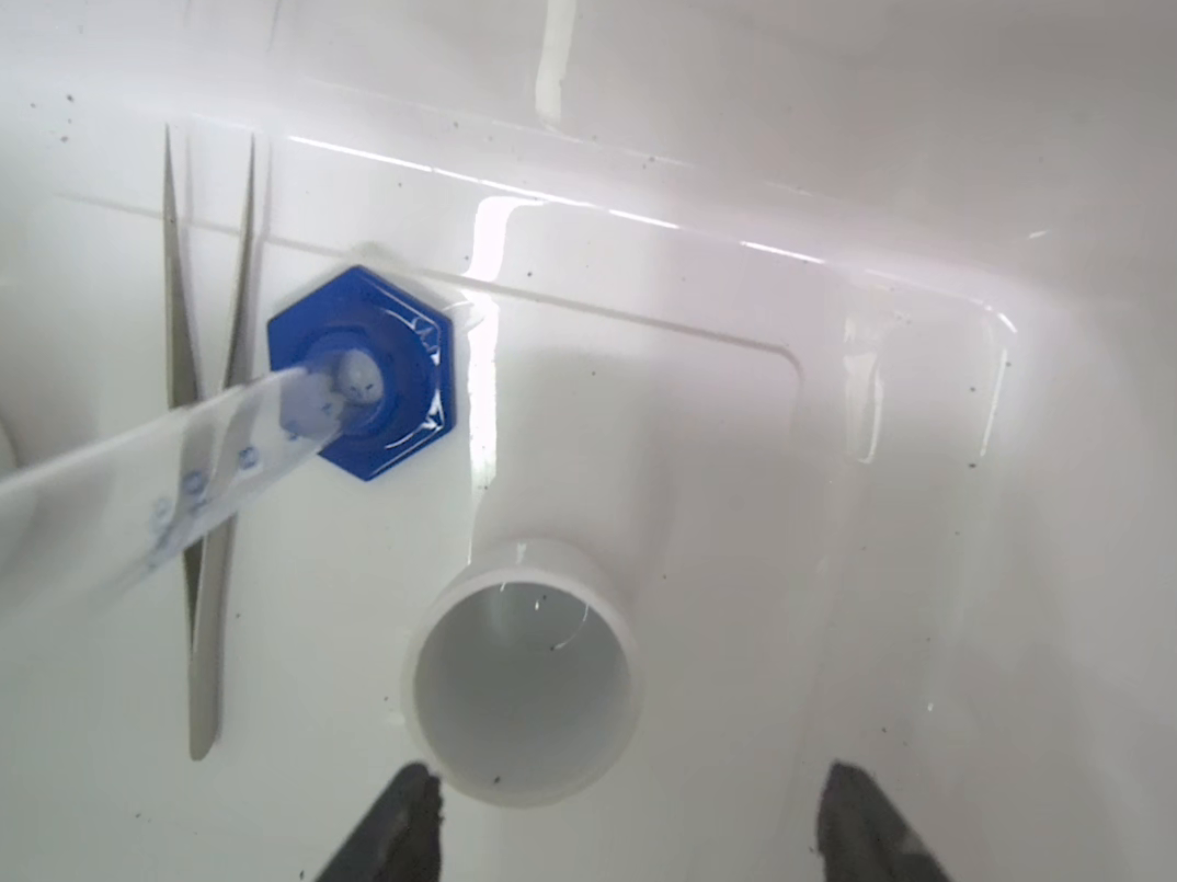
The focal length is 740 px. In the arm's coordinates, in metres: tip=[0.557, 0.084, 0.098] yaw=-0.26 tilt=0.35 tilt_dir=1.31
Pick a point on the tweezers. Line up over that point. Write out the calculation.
Tweezers: at (206, 560)
Where the gripper would land: (613, 563)
Offset right in the picture ~ -0.093 m
Offset up in the picture ~ 0.001 m
Picture right, in the arm's axes = (cos(yaw), sin(yaw)) = (cos(-0.26), sin(-0.26)) = (0.966, -0.257)
Picture up, in the arm's axes = (-sin(yaw), cos(yaw)) = (0.257, 0.966)
Move = offset right * picture right + offset up * picture up = -0.093 * (0.966, -0.257) + 0.001 * (0.257, 0.966) = (-0.090, 0.025) m
New position = tip + move = (0.557, 0.084) + (-0.090, 0.025) = (0.467, 0.109) m
Length of the move = sqrt((-0.090)**2 + 0.025**2) = 0.093 m
Lined up to begin with (within 0.02 m)? 0.093 >= 0.02, so no
